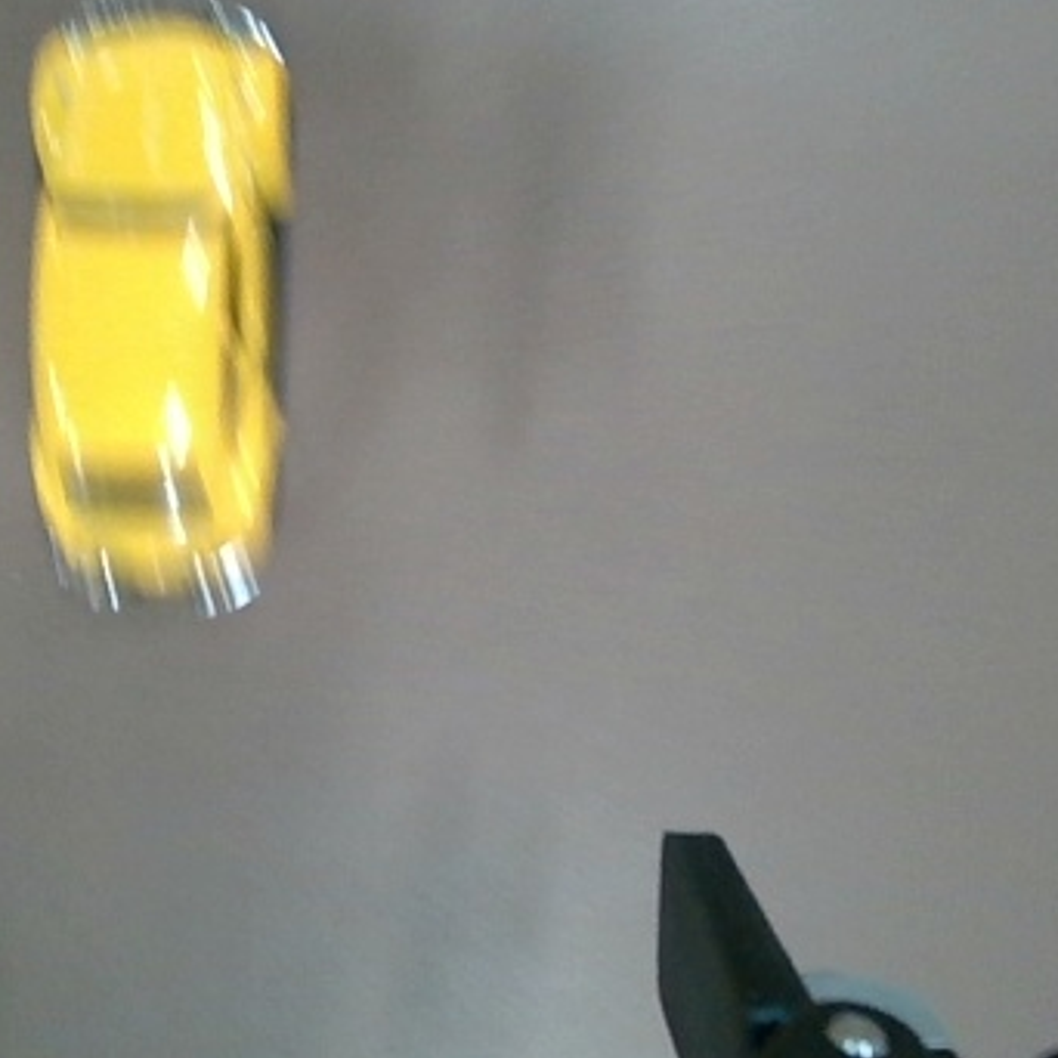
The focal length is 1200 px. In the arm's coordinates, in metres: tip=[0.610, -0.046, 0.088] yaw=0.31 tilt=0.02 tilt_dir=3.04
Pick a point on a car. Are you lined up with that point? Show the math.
Car: pixel (159, 307)
Spot straight below the gripper: (350, 667)
Offset right in the image ≈ -0.027 m
Offset up in the image ≈ 0.076 m
Image right, in the arm's axes = (cos(yaw), sin(yaw)) = (cos(0.31), sin(0.31)) = (0.952, 0.305)
Image up, in the arm's axes = (-sin(yaw), cos(yaw)) = (-0.305, 0.952)
Move = offset right * image right + offset up * image up = -0.027 * (0.952, 0.305) + 0.076 * (-0.305, 0.952) = (-0.049, 0.064) m
New position = tip + move = (0.610, -0.046) + (-0.049, 0.064) = (0.561, 0.018) m
Length of the move = sqrt((-0.049)^2 + 0.064^2) = 0.081 m
Lined up (within 0.02 m)? 0.081 >= 0.02, so no
